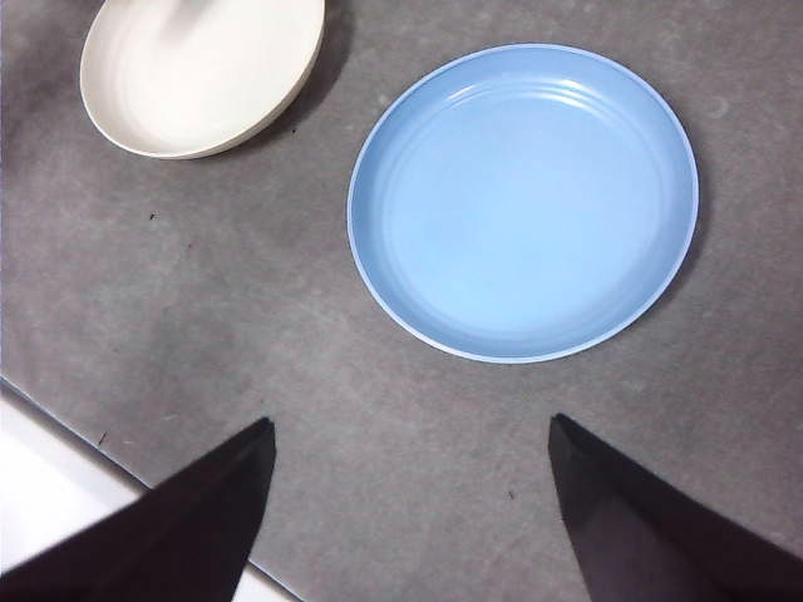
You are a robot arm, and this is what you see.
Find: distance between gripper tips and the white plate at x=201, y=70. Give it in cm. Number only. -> 40.5
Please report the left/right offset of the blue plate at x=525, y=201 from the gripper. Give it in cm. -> 7.0 to the right
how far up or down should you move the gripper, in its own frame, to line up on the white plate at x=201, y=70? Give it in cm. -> 7.8 up
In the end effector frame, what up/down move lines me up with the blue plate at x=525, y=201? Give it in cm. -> 0.2 up
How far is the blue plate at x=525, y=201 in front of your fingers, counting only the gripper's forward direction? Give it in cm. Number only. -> 24.3
